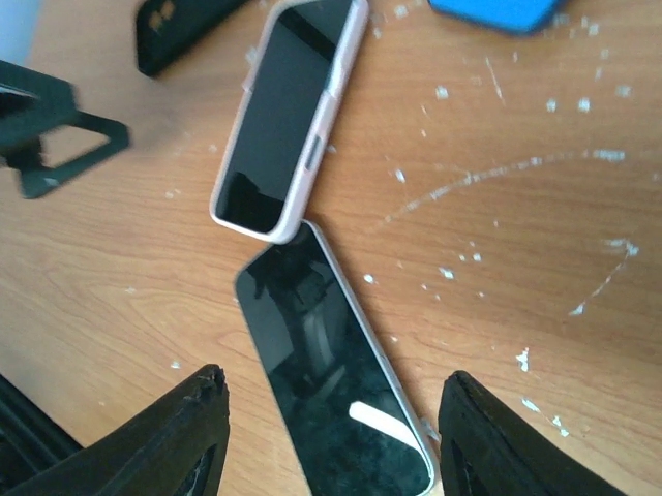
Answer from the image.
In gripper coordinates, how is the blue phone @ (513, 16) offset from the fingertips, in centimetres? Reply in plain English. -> About 7.6 cm to the right, 8.1 cm up and 13.3 cm forward.
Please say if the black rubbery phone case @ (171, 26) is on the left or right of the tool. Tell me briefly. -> From what I can see, left.
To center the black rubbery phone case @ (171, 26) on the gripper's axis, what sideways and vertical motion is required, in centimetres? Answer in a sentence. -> The alignment correction needed for the black rubbery phone case @ (171, 26) in gripper coordinates is 14.1 cm to the left and 8.1 cm up.
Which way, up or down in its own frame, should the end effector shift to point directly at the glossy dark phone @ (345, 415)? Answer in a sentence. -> In the gripper frame, pointing straight at the glossy dark phone @ (345, 415) requires the gripper to move down.
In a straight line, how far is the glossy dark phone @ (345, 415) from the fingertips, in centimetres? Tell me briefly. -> Around 11.5 cm to the glossy dark phone @ (345, 415).
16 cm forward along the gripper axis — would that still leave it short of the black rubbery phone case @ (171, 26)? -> Yes.
